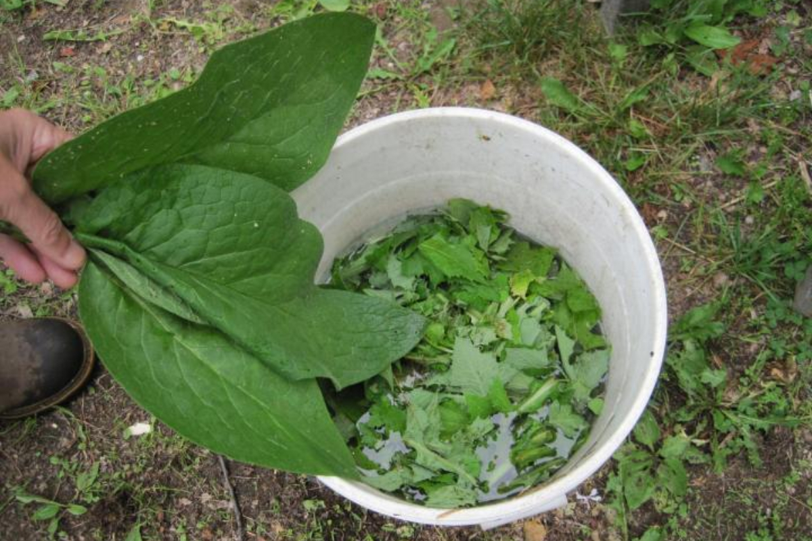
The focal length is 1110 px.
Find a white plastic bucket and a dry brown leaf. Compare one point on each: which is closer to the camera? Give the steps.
White plastic bucket: at (540, 215), depth ≈ 90.1 cm
Dry brown leaf: at (750, 57), depth ≈ 102.0 cm
Depths: 90.1 < 102.0
Answer: white plastic bucket
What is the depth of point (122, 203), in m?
0.74
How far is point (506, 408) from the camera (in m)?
0.84
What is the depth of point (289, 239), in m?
0.77
